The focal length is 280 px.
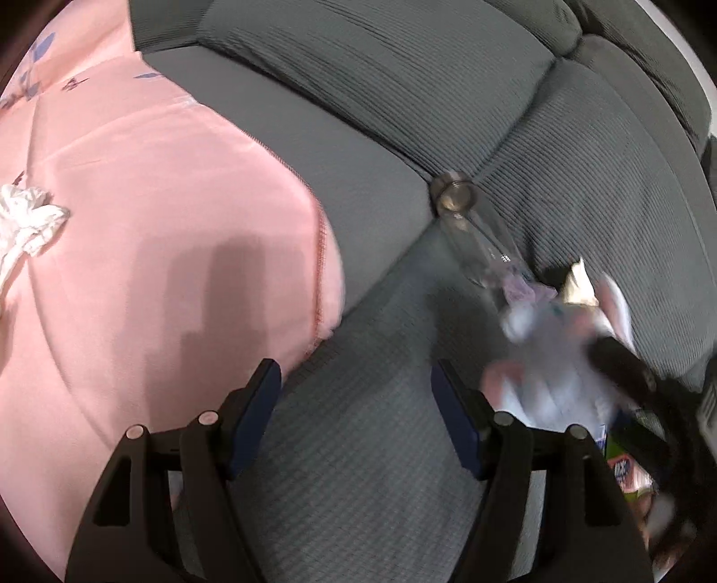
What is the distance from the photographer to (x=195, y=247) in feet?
0.54

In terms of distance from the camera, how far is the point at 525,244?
349 mm

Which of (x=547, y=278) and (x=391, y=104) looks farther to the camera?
(x=547, y=278)

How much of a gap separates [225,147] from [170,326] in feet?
0.57

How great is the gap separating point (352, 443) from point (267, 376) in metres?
0.10

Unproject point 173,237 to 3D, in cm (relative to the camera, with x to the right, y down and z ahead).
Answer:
(-13.1, -3.9, 15.9)

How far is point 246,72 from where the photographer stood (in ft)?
1.05

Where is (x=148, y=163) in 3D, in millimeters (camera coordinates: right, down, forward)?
(-188, -116, 170)

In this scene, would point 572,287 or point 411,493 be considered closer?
point 411,493

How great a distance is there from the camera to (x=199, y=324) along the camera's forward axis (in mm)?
147

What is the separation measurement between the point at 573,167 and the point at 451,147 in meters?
0.18

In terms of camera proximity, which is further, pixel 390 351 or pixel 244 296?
pixel 390 351

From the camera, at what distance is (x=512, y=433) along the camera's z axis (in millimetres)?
64

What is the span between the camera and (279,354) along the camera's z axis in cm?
16.9

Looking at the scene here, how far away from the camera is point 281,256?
0.618 ft

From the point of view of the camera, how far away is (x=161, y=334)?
5.21 inches

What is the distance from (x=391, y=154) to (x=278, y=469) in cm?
37.4

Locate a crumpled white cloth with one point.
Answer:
(27,224)
